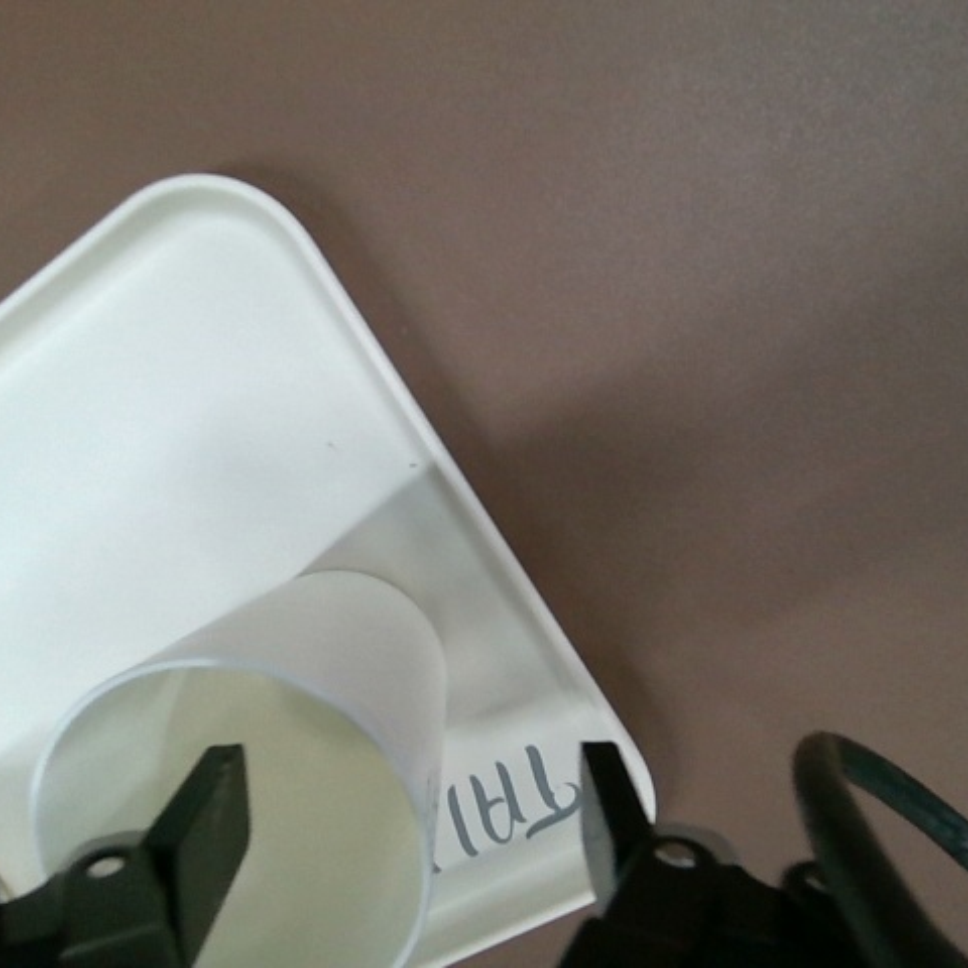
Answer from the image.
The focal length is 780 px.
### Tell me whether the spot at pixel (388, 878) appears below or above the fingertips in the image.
The spot at pixel (388, 878) appears below the fingertips in the image.

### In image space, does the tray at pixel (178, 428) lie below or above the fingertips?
The tray at pixel (178, 428) appears above the fingertips in the photo.

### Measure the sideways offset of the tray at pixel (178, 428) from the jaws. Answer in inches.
Something like 2.6 inches left.

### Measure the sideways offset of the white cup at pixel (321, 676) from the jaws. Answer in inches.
Something like 0.6 inches left.

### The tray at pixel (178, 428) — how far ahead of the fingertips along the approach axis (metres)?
Around 0.057 metres forward.

